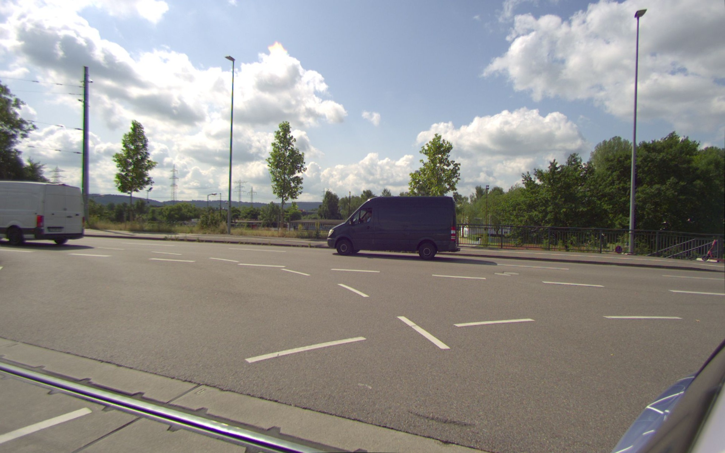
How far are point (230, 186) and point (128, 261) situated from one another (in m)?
15.9

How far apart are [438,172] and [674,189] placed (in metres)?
31.6

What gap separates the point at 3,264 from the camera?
9718 millimetres

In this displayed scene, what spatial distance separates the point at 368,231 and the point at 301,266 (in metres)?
5.26

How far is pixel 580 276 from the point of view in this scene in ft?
38.5

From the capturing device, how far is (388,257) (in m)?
16.1

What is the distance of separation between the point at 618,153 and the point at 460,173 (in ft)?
103

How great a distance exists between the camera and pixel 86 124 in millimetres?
29723

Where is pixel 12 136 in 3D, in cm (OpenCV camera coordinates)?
(-3463, -829, 3759)

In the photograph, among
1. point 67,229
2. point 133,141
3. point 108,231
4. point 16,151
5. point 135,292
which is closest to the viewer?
point 135,292

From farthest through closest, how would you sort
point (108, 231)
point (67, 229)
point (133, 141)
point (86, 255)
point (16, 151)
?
point (16, 151) → point (133, 141) → point (108, 231) → point (67, 229) → point (86, 255)

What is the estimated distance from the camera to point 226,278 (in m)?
8.93

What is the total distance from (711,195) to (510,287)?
47.5 m

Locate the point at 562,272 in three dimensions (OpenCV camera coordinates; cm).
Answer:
(681, 161, 1244)

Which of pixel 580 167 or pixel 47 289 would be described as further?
pixel 580 167

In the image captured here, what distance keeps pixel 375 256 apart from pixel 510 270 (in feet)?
19.1

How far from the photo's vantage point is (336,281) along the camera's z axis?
898 centimetres

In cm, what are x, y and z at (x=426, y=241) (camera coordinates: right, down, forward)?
(293, 80, 1594)

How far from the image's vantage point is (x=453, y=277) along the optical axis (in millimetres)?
10354

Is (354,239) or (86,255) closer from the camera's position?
(86,255)

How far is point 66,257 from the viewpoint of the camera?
11.8 metres

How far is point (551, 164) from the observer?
4351 cm

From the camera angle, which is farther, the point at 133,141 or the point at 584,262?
the point at 133,141
